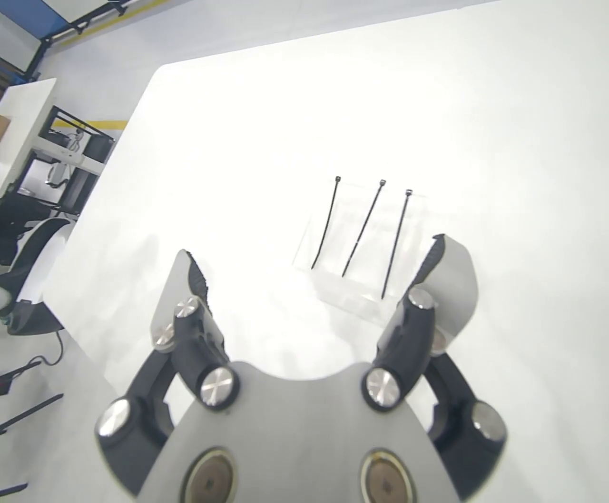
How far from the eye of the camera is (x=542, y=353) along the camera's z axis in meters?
0.154

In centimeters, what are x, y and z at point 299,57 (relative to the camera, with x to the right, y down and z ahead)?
(-3.4, -27.3, 32.6)

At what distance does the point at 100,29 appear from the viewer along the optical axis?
2.510 m

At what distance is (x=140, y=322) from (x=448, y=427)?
1.323 ft

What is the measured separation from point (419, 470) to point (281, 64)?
44.2 cm

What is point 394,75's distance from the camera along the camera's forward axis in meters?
0.257

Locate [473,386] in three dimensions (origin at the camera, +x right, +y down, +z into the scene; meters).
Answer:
(0.117, 0.116, 0.163)

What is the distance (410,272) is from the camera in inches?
7.86

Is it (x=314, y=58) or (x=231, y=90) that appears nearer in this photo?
(x=314, y=58)

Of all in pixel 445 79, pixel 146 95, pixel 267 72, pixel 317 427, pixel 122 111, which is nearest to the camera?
pixel 317 427

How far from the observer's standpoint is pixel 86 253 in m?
0.411

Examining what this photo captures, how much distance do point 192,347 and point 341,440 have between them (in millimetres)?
54

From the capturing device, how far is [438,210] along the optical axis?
205 millimetres

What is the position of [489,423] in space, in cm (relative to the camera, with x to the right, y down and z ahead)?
(5.3, 5.9, 6.6)

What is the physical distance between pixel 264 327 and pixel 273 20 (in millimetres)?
1959

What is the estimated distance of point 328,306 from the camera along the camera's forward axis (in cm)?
22.1

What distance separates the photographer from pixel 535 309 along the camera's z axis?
0.161 meters

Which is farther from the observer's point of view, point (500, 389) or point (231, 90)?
point (231, 90)

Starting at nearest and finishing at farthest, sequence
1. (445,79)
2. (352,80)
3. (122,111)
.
(445,79), (352,80), (122,111)

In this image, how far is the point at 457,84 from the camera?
0.226m

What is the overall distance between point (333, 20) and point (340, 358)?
171.4cm

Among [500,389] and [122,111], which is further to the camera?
[122,111]

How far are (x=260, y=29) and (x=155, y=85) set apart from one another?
147.6 cm
